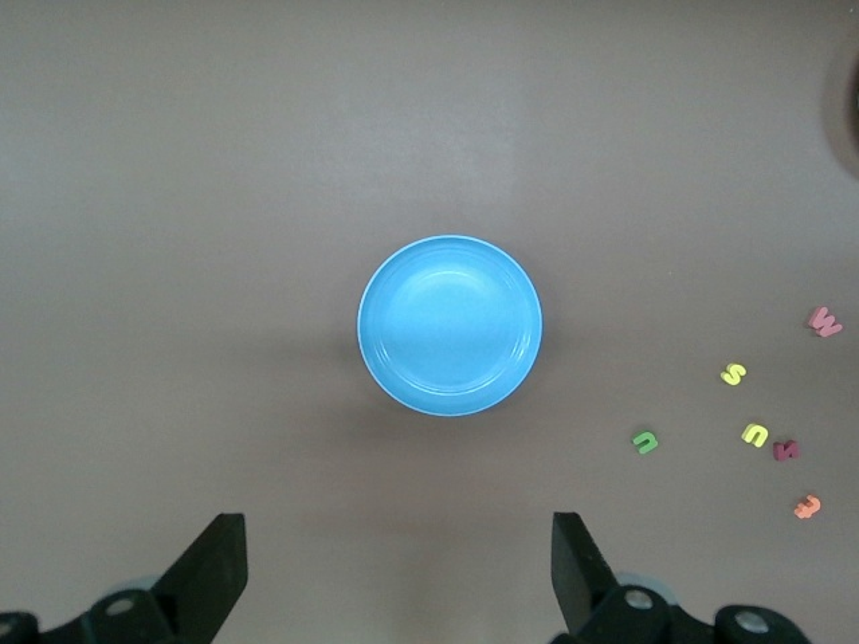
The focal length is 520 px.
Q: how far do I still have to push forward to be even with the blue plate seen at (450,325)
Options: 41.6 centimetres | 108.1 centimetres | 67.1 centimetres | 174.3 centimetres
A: 41.6 centimetres
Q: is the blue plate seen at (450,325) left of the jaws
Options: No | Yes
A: No
